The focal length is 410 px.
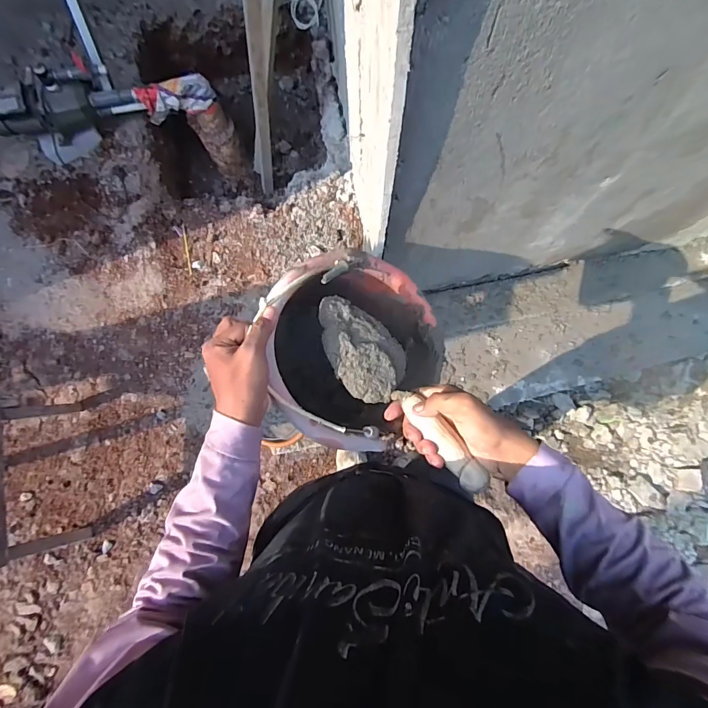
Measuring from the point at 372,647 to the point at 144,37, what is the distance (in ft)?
7.731

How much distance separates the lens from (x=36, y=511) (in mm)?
1407

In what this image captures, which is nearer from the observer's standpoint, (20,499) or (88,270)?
(20,499)

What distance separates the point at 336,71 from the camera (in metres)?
1.669

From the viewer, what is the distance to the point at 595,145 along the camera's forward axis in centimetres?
76.0

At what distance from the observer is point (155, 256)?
5.212 ft

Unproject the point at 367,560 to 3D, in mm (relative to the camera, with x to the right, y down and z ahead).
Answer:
(11, 167, 330)

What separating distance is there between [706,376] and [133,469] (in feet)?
6.768

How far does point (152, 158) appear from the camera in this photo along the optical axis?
5.516 ft

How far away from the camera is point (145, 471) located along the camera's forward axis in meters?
1.435

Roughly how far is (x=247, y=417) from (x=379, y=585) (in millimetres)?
206

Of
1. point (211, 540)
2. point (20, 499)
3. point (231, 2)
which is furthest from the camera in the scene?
point (231, 2)

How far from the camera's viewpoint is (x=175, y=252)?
1603 millimetres

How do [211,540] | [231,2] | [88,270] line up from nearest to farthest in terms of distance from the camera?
[211,540]
[88,270]
[231,2]

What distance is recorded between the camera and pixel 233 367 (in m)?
0.428

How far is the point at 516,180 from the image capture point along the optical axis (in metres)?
0.824

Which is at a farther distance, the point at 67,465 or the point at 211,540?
the point at 67,465

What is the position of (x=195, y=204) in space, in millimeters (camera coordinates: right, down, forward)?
(-650, -612, 1673)

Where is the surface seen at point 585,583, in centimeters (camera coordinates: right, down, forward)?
(22.5, 22.3, 39.5)

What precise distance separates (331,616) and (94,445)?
1.510 metres

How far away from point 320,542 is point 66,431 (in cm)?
148.7

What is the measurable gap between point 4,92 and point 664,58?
1841 mm

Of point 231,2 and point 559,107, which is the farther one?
point 231,2
